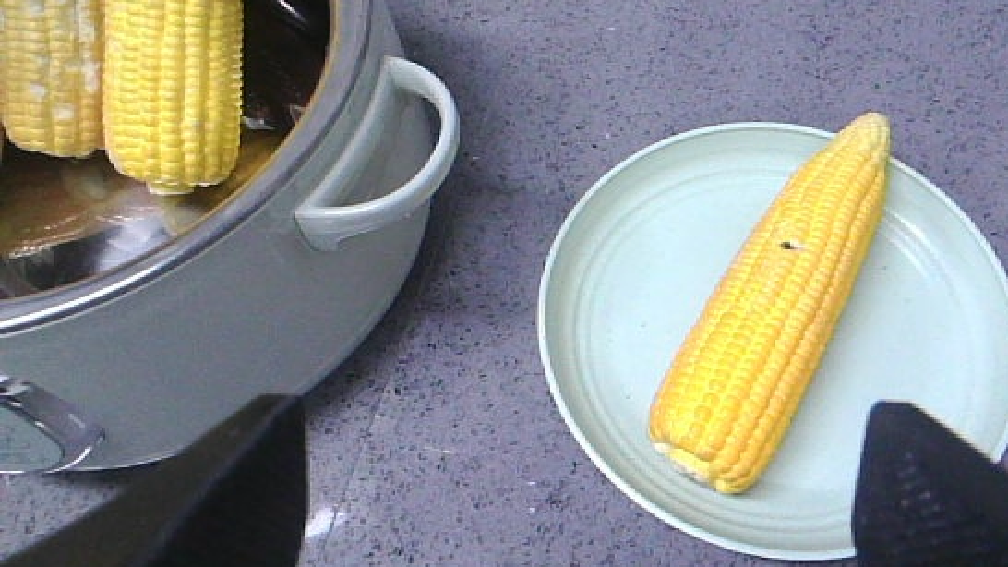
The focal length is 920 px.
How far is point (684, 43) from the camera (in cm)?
49.7
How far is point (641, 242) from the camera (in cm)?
41.7
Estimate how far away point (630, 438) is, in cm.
36.8
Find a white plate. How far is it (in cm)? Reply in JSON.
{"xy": [929, 335], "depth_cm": 39.1}
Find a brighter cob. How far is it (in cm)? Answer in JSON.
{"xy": [741, 375], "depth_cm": 33.9}
